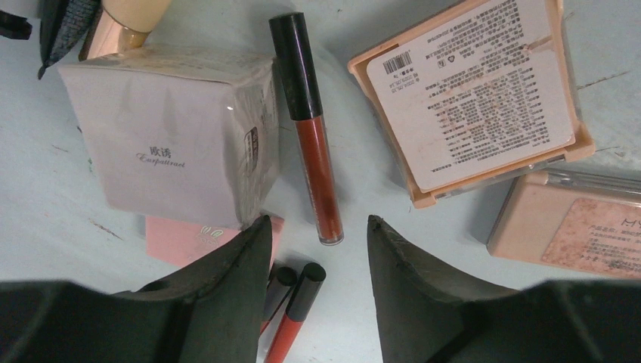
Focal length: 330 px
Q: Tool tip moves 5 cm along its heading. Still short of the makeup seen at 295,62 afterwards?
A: No
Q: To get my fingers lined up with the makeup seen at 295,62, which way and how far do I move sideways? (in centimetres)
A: 0.8 cm to the left
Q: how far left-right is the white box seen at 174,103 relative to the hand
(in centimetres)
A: 4.4 cm to the left
